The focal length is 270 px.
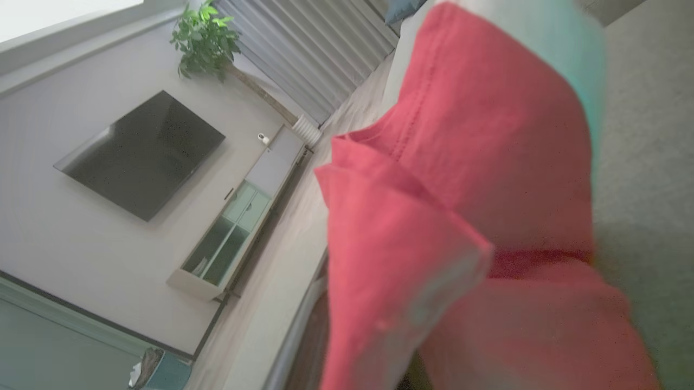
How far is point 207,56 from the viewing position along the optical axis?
289.2 cm

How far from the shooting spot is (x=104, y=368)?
5.704ft

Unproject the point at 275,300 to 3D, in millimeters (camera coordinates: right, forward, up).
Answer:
(-127, 470, -149)

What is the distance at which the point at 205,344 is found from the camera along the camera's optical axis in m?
2.05

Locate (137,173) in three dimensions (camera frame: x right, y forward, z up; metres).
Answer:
(-1.726, 2.161, 0.359)

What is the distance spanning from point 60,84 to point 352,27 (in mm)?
2916

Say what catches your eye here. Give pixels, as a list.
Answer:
- red cloth [477,162]

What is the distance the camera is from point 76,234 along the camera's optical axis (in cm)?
180.3

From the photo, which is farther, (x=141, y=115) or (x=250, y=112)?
(x=250, y=112)

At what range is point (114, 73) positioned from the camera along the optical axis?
2.40 metres

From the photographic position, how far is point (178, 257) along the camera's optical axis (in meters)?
2.16

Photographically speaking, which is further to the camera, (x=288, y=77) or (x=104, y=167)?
(x=288, y=77)

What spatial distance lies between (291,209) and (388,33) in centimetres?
243.8

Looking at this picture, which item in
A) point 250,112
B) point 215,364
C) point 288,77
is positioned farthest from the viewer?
point 288,77

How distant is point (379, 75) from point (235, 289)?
2.72 meters

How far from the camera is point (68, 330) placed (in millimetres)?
1692

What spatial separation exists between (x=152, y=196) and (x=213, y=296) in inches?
37.97

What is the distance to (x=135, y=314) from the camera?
185.9 cm
